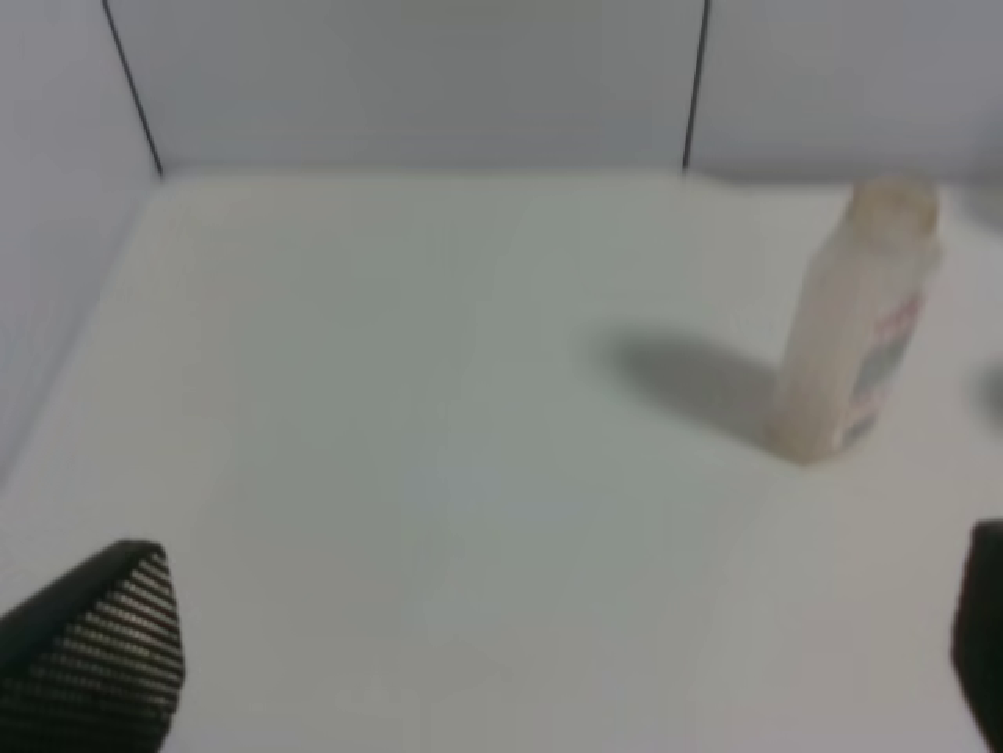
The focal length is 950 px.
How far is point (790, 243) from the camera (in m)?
0.69
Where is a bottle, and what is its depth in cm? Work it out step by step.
Position in the image: (872, 270)
Edge pixels: (801, 298), (908, 339)
Size in the image = sqrt((908 - 801)**2 + (339 - 298)**2) = 115 px
Real size ~ 5.7 cm
Depth = focal length * real size / size in the image = 950 * 5.7 / 115 = 47.1 cm
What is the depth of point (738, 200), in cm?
74.2
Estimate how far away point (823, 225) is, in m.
0.71
